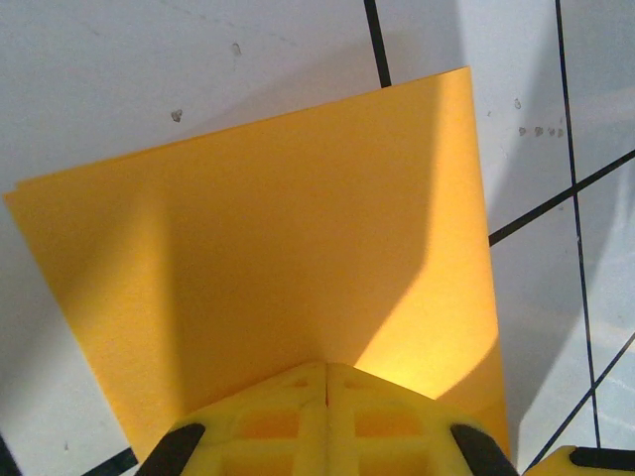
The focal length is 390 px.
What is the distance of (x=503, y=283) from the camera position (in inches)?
5.46

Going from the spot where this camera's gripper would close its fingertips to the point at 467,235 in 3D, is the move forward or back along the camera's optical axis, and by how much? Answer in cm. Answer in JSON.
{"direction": "forward", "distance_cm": 2.1}

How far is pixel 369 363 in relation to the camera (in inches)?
3.91

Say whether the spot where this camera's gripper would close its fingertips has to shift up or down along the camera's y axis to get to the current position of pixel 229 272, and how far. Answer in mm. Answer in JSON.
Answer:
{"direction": "up", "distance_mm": 28}

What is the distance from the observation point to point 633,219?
0.682ft

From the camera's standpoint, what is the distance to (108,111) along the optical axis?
0.218ft

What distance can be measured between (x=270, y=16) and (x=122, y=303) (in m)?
0.065

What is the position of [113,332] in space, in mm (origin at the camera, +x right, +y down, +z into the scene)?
(-35, 16, 67)

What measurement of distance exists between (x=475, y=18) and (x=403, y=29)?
0.034m

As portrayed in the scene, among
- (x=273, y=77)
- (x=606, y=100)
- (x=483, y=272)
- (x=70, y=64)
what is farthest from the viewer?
(x=606, y=100)

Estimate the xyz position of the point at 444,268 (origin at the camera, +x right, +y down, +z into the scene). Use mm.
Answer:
(36, 8, 111)

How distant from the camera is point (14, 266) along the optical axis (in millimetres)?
60

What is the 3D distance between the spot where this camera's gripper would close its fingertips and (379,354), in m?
0.017

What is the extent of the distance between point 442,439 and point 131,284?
0.185ft

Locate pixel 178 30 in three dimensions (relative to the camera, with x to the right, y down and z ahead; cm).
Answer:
(-2.5, -3.9, 7.2)

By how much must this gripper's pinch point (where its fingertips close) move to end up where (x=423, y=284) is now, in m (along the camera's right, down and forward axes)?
(0.028, -0.022, 0.013)

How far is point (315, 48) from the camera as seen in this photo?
8.9 cm

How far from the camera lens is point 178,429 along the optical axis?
63 millimetres

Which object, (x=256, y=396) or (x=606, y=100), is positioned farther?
(x=606, y=100)

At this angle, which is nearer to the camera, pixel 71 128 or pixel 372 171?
pixel 71 128

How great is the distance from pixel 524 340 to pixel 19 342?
6.16 inches

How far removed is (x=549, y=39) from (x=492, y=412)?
0.139m

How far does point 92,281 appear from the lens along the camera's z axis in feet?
0.210

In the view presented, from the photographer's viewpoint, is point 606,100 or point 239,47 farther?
point 606,100

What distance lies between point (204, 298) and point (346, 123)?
4.9cm

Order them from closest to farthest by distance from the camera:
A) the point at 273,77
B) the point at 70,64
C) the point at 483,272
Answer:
the point at 70,64
the point at 273,77
the point at 483,272

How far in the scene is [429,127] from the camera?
0.102m
